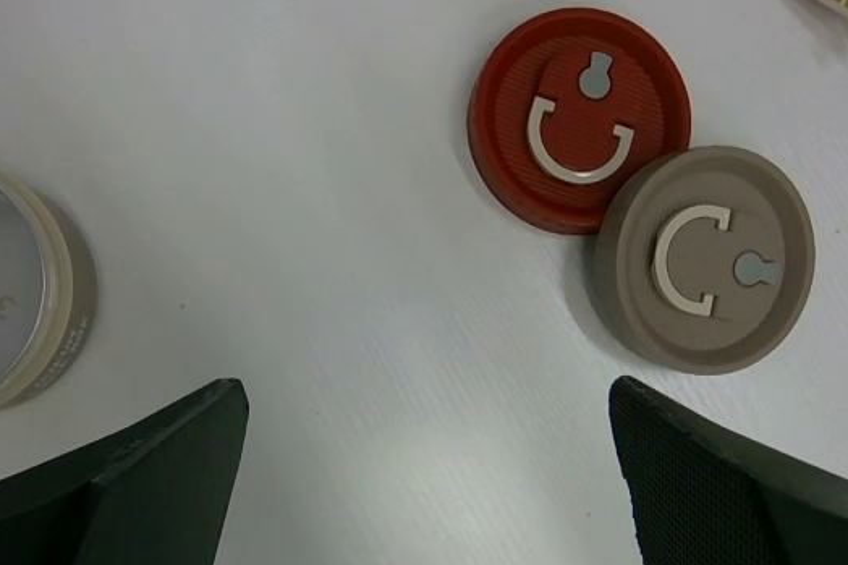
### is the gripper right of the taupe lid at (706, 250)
no

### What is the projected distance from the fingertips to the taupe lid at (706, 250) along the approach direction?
146 mm

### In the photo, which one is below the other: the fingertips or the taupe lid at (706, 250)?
the fingertips

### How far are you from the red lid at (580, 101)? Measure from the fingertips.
232 mm

